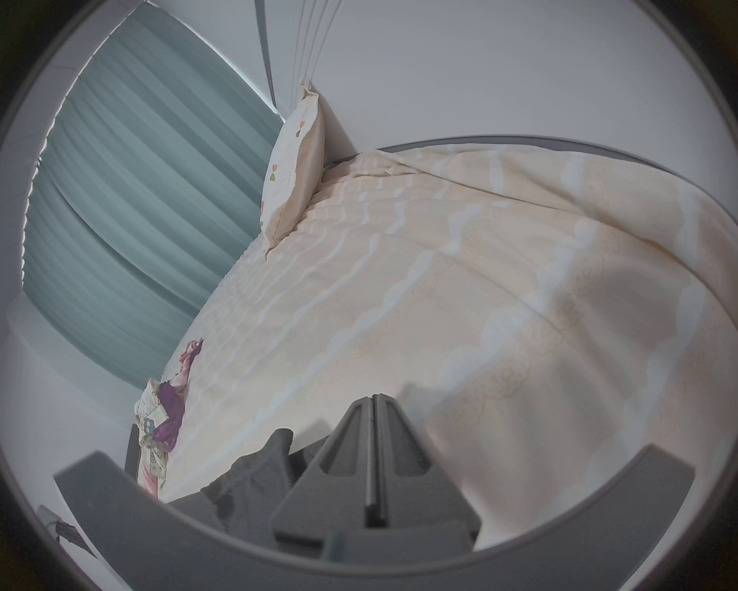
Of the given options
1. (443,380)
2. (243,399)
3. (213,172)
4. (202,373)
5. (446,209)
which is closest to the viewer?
(443,380)

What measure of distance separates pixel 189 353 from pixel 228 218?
3.605 ft

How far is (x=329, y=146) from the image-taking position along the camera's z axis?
1.835 feet

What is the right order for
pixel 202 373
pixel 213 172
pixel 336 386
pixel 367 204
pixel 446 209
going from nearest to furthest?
pixel 336 386
pixel 446 209
pixel 367 204
pixel 202 373
pixel 213 172

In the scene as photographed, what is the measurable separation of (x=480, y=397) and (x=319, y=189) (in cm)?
61.8

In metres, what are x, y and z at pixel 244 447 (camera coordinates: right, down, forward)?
(-0.126, 0.154, 0.152)

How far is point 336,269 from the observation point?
233mm

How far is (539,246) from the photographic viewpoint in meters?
0.099

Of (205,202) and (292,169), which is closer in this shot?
(292,169)

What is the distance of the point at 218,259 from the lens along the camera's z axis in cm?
128.9

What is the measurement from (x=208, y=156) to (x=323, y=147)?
3.811 ft

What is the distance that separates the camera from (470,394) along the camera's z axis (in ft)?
0.266

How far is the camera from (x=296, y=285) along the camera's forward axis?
0.269 meters

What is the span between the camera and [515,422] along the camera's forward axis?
6.2 centimetres

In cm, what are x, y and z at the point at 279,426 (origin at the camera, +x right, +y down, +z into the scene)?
(-7.6, 11.1, 14.2)

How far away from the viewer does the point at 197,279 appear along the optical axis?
1278 mm

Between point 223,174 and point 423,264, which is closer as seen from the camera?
point 423,264

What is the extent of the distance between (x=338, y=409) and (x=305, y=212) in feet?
1.659

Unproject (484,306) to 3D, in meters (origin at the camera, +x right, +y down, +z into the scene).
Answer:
(0.066, 0.006, 0.102)

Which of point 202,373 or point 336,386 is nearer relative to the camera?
point 336,386

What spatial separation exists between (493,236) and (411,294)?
0.072m

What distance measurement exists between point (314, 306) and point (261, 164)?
1448 mm

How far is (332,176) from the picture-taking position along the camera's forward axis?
1.794 feet
